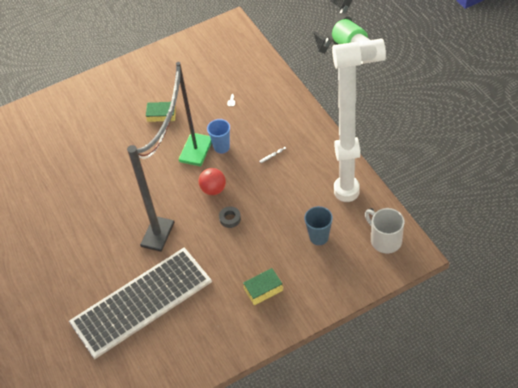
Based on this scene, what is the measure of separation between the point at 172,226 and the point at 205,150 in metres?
0.270

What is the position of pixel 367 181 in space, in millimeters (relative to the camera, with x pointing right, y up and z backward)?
(304, 35, -2421)

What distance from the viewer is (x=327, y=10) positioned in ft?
13.828

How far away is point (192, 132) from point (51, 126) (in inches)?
18.93

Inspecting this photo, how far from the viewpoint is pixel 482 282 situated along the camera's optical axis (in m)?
3.254

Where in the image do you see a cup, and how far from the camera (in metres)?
[318,225], 2.318 metres

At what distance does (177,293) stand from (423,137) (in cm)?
179.9

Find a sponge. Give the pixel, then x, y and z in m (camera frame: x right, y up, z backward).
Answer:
[263,286], at (0.011, -0.237, -2.200)

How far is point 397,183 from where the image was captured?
3.558 m

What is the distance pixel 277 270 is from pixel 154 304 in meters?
0.333

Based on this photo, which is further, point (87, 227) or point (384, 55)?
point (87, 227)

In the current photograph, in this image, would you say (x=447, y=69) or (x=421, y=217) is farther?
(x=447, y=69)

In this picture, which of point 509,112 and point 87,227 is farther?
point 509,112

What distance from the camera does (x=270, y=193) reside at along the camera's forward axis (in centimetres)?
242.0

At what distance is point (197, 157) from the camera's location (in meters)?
2.499

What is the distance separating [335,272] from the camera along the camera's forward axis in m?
2.252

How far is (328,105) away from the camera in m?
3.843

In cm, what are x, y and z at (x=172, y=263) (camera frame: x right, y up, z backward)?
(-22.9, -18.4, -228.6)

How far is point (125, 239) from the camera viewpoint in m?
2.363
